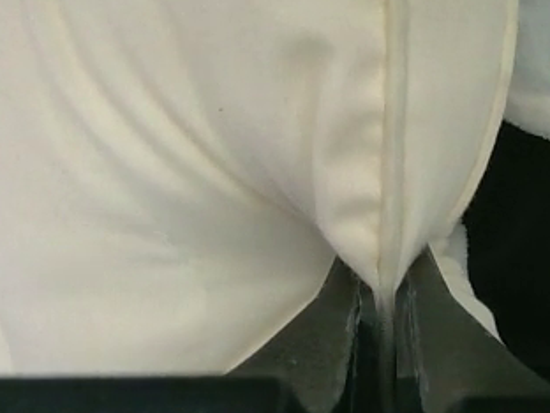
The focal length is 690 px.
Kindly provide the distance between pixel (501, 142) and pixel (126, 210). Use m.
0.131 m
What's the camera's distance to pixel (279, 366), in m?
0.085 m
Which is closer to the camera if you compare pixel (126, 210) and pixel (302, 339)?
Pixel (302, 339)
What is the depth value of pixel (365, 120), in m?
0.116 m
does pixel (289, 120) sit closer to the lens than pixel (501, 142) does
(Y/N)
Y
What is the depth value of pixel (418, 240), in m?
0.118 m
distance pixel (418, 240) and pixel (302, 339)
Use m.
0.034 m
